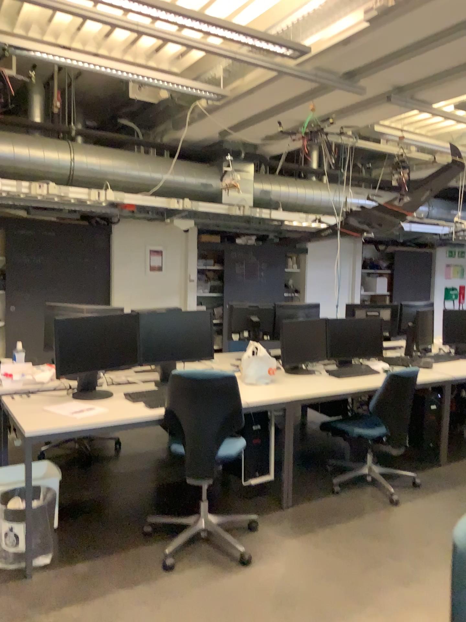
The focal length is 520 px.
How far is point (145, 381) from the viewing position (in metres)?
3.57

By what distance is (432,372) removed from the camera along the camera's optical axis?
4.28 m

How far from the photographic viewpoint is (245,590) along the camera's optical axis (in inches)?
96.8

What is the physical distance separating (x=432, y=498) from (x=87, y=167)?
3849 mm

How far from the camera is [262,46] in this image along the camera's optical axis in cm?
296

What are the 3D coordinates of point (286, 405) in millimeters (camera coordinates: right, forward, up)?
(343, 3391, -632)

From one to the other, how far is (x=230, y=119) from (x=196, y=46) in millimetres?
1392

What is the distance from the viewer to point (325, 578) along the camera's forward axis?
2.57m

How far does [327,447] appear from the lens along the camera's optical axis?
4.46 metres

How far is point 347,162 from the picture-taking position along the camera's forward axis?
13.5 ft

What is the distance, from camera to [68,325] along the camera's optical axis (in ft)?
9.94

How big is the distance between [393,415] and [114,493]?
1.98 m

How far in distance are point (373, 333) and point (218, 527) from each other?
2268mm

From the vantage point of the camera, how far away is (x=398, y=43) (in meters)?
2.95

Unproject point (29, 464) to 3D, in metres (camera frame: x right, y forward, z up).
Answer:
(-1.22, 3.09, -0.92)

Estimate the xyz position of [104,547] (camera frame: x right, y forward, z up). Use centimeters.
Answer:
(-70, 281, -129)

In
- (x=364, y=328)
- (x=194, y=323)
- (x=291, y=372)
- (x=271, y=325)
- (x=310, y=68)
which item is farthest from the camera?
(x=271, y=325)

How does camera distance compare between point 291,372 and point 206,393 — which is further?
point 291,372

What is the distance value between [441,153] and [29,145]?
3.36 meters

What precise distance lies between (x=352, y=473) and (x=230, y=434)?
4.50 ft

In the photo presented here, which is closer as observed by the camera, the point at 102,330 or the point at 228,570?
the point at 228,570

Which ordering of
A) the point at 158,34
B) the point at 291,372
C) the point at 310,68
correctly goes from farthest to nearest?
the point at 291,372
the point at 310,68
the point at 158,34
